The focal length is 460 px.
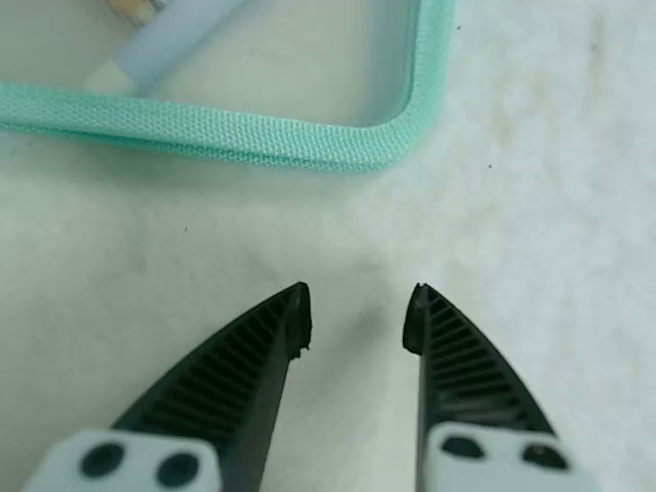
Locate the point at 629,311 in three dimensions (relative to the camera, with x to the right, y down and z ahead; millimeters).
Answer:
(110, 24, 175)

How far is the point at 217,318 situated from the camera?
16.6 centimetres

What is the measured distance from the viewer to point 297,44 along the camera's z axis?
0.176 metres

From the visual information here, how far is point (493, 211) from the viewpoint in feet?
0.576

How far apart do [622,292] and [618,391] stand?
1.44 inches

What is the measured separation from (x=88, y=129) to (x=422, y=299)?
117 mm

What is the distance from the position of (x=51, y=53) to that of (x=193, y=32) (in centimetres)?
5.6

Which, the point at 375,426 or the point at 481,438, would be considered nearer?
the point at 481,438

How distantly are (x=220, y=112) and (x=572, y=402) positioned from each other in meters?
0.161

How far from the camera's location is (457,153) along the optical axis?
17.7cm

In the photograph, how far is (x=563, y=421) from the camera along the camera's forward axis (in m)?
0.170

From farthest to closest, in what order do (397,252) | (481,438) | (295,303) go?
(397,252) > (295,303) > (481,438)

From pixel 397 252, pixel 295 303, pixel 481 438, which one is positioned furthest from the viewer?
pixel 397 252

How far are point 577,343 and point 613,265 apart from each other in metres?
0.033

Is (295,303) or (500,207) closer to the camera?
(295,303)

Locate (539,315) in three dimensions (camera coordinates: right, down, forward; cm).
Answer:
(7.6, 2.6, 17.3)

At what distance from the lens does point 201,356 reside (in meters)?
0.099

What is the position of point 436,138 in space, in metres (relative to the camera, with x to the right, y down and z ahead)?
(0.038, -0.041, 0.177)

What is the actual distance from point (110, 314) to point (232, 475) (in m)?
0.109

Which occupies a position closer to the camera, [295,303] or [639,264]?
[295,303]

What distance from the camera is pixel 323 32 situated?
0.176 metres

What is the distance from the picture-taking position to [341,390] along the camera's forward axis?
0.168 meters

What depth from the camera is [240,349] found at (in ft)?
0.346
